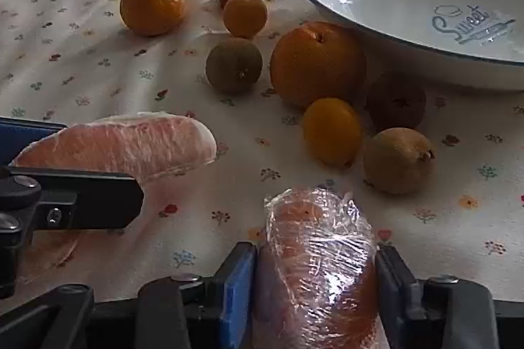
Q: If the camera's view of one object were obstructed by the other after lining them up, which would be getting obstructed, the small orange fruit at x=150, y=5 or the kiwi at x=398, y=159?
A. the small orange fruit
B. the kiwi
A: A. the small orange fruit
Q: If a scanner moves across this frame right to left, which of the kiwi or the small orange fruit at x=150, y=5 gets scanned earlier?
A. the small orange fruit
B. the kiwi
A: B. the kiwi
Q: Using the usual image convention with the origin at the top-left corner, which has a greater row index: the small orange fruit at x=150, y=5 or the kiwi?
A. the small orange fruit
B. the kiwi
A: B. the kiwi
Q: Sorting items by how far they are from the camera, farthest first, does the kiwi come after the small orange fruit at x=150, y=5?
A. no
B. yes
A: B. yes
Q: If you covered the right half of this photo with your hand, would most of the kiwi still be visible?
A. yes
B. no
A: B. no
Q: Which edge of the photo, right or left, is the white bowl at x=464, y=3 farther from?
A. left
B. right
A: A. left
